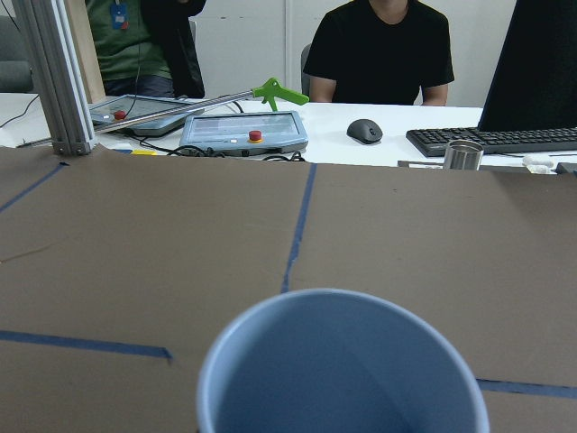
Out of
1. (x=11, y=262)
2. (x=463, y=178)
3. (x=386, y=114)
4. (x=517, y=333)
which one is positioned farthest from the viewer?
(x=386, y=114)

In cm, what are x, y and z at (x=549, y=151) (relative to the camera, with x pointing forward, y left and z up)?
(96.8, -60.5, 14.9)

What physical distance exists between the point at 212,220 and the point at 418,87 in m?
1.18

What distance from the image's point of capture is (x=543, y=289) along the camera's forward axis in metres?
0.41

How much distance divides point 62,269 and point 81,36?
41.97 inches

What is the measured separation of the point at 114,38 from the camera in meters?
1.50

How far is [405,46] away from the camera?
1.40 metres

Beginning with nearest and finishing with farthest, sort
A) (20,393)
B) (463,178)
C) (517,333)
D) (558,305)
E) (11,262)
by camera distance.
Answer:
1. (20,393)
2. (517,333)
3. (558,305)
4. (11,262)
5. (463,178)

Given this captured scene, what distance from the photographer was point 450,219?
52.5cm

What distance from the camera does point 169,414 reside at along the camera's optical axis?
0.30 m

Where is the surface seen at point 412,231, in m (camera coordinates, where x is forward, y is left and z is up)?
(0.503, -0.148, -0.020)

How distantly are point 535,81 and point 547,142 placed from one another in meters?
0.39

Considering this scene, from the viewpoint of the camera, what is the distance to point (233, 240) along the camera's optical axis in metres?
0.49

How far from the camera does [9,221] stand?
520 mm

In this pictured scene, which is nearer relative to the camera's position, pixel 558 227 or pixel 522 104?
pixel 558 227

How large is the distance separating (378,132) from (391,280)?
66.5 cm

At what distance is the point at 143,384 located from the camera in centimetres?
31.8

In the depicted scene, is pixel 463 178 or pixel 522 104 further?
pixel 522 104

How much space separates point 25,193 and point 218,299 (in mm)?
370

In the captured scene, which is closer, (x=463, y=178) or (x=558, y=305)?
(x=558, y=305)

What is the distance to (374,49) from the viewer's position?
140.2cm

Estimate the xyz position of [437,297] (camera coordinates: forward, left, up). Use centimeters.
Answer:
(40.2, -14.3, -7.9)

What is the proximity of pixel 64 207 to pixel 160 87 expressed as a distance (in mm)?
1108
